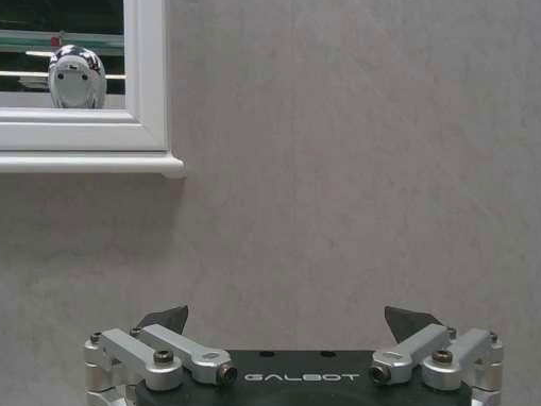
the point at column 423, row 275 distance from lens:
0.671 meters
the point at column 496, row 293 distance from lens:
0.690 meters
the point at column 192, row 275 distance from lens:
0.613 meters
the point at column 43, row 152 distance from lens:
0.480 meters
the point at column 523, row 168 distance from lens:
0.693 meters
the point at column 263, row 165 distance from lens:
0.626 meters
